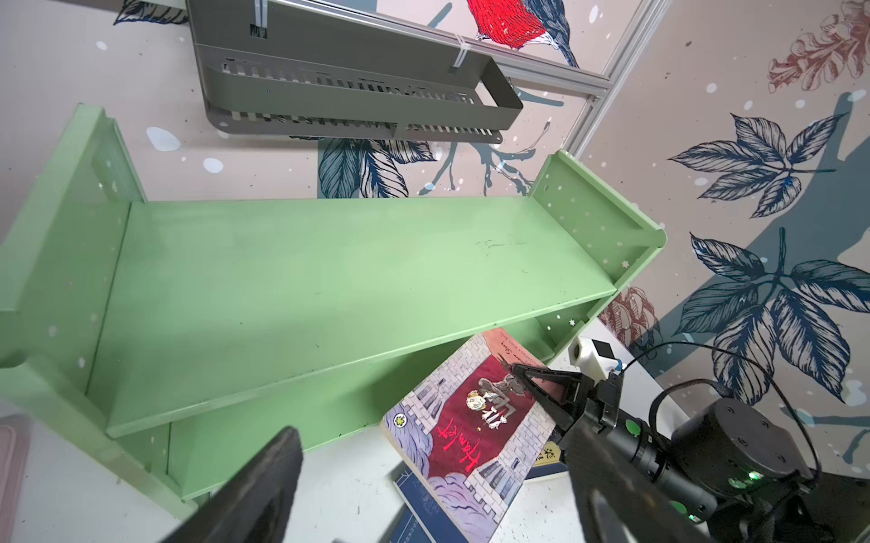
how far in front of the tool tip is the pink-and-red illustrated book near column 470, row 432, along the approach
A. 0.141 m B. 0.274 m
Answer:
A
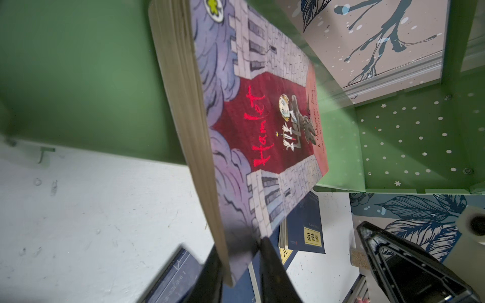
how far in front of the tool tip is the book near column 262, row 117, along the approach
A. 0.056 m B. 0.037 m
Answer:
A
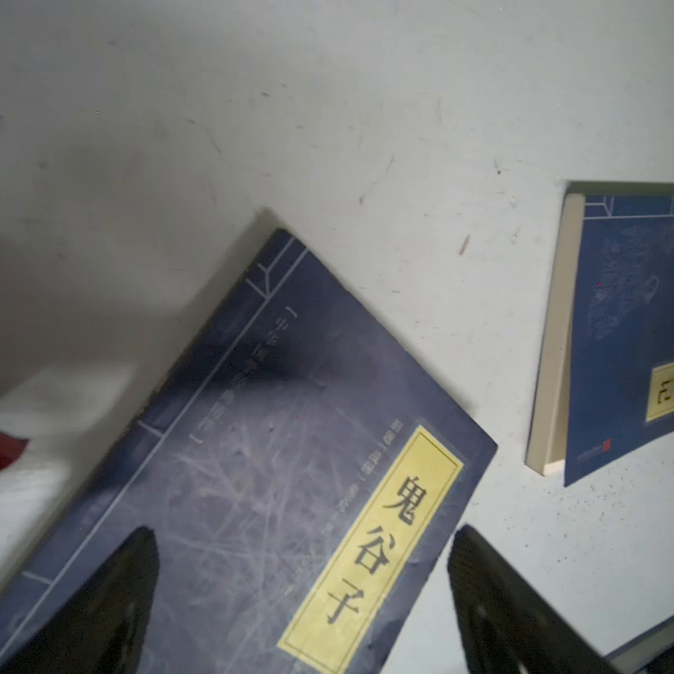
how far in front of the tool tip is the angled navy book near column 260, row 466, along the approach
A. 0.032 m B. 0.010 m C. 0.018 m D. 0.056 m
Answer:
A
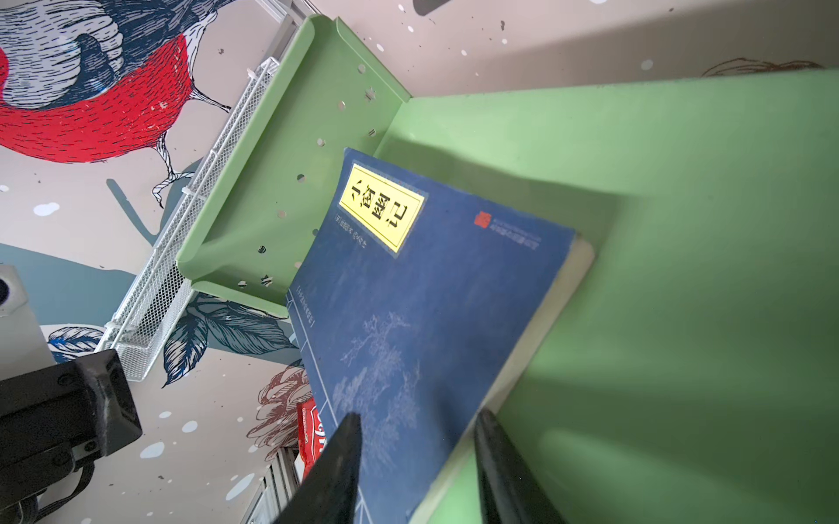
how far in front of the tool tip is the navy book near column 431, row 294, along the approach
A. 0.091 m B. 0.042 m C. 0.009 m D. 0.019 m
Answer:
B
